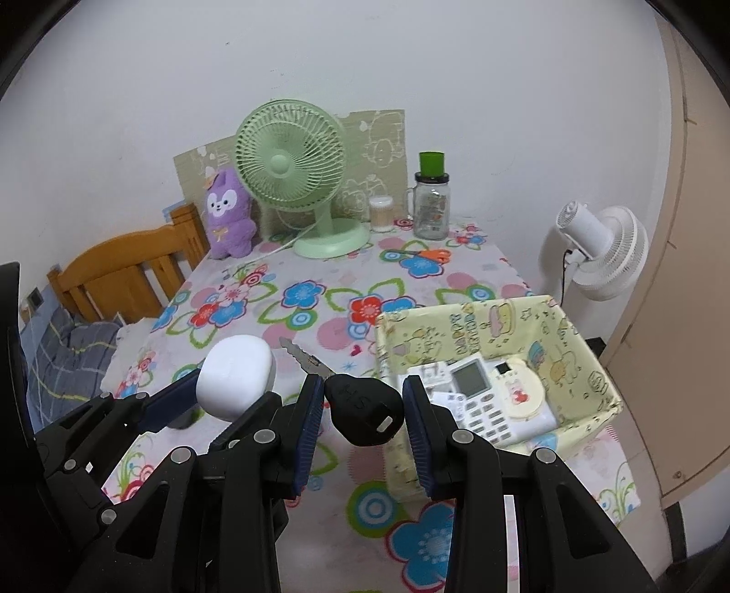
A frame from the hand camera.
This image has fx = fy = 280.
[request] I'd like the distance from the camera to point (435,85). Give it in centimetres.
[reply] 46.8
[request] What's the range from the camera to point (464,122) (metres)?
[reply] 0.523
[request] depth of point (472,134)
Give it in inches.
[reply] 21.3
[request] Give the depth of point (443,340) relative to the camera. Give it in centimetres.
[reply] 27.6
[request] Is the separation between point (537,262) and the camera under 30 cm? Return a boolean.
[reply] False
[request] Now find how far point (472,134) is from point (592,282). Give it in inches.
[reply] 18.9
